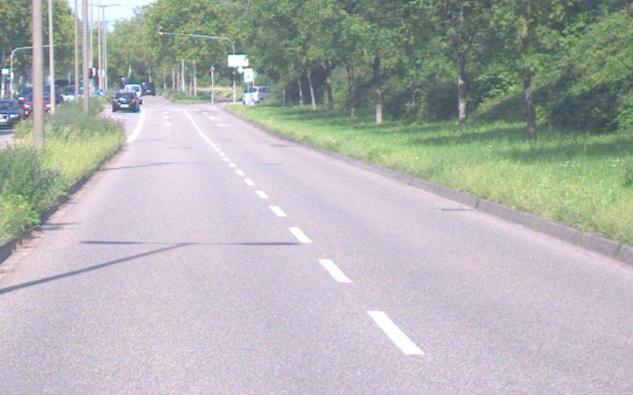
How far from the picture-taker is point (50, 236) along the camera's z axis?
2653cm

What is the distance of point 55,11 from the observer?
46746 mm

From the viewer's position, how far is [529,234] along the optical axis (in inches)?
1223

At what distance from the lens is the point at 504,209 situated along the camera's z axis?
35.4 metres

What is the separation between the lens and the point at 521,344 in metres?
16.7

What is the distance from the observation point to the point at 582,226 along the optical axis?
2929 cm

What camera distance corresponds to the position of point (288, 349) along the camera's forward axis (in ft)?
52.3

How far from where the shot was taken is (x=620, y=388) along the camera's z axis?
1414 cm

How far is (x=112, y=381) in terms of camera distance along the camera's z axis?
14.0 metres
